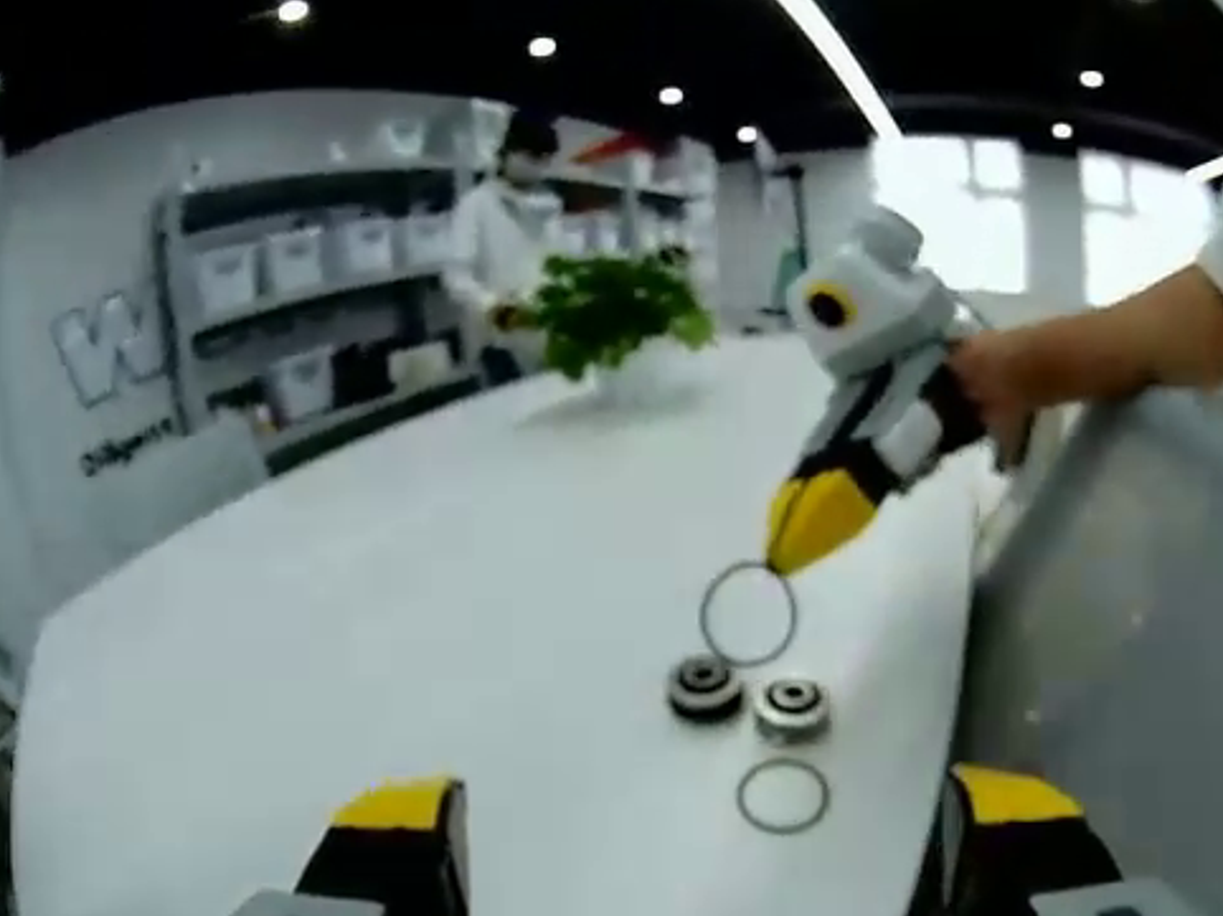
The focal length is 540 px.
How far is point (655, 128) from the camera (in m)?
3.615
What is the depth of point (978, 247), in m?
3.819
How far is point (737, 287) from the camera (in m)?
4.811
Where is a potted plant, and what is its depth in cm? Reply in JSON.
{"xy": [600, 308], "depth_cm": 84.7}
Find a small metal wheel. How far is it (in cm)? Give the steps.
Position in the image: (706, 688)
Edge pixels: (668, 688), (742, 688)
Apparent size = 742 - 668 = 74 px
Real size ~ 4.0 cm
Depth = focal length * real size / apparent size = 540 * 4.0 / 74 = 29.2 cm
